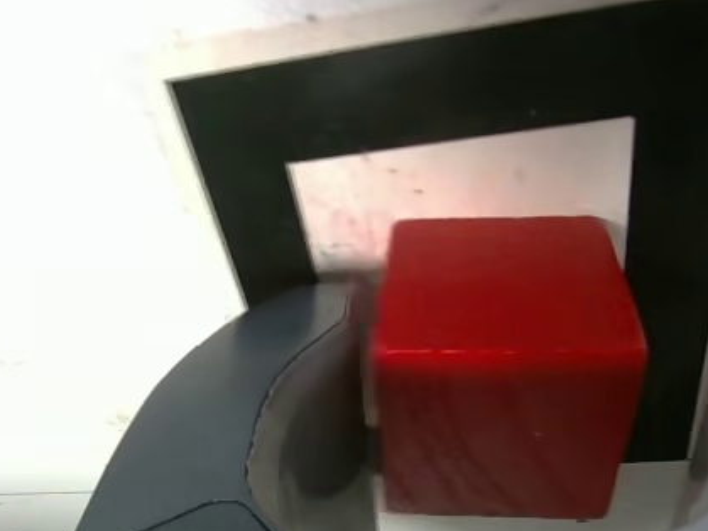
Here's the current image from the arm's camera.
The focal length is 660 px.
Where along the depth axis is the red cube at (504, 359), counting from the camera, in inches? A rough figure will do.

Approx. 4 in.

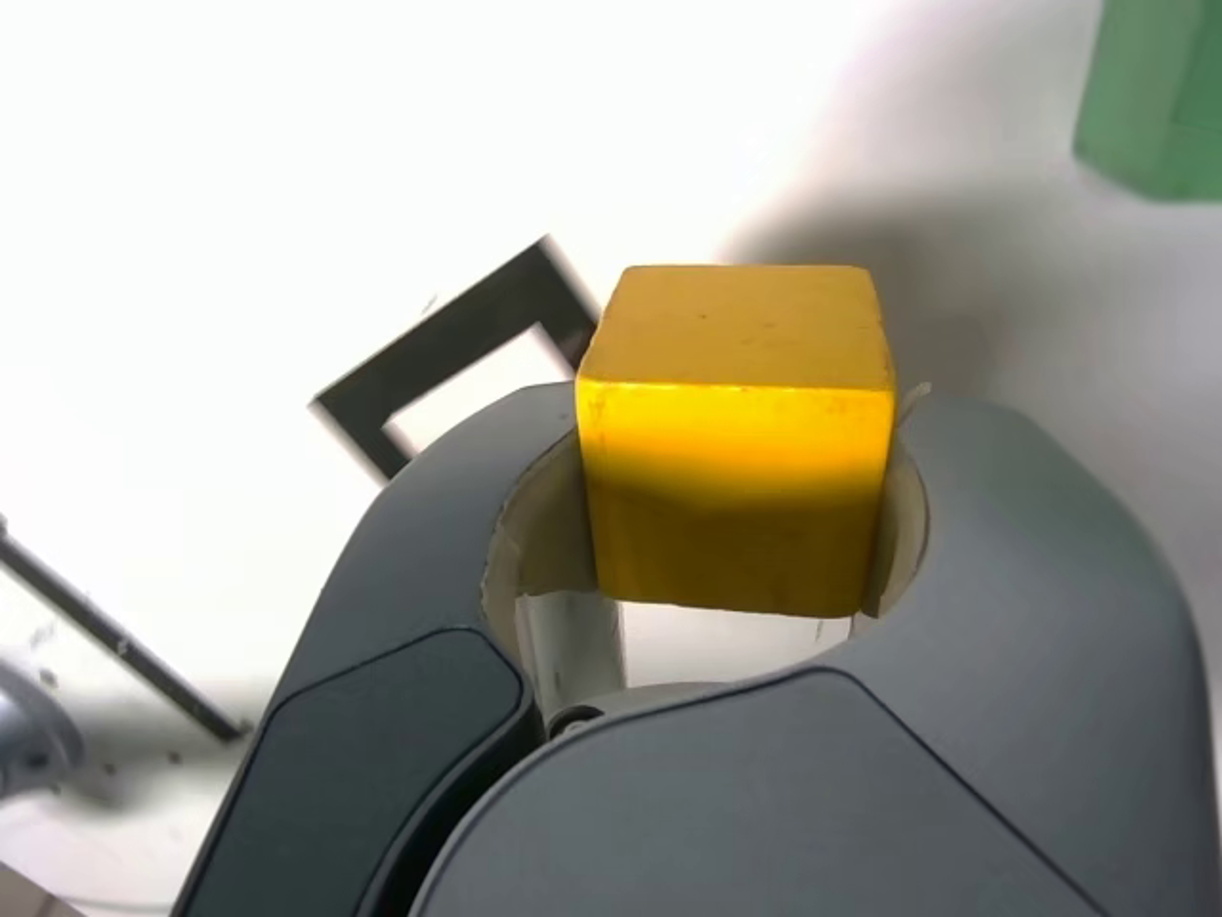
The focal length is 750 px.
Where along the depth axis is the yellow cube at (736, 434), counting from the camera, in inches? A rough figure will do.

Approx. 4 in.

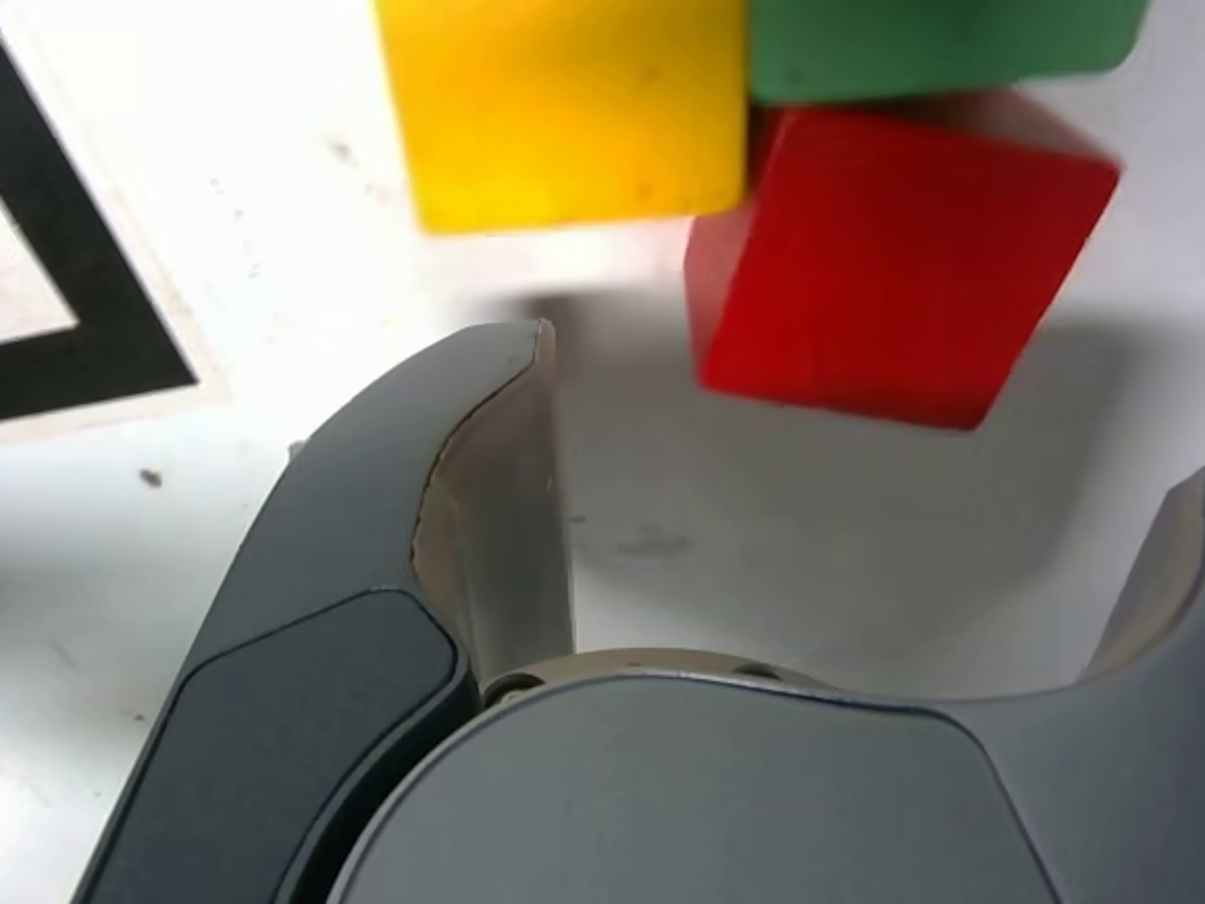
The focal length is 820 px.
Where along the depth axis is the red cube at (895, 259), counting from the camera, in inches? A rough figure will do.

Approx. 4 in.

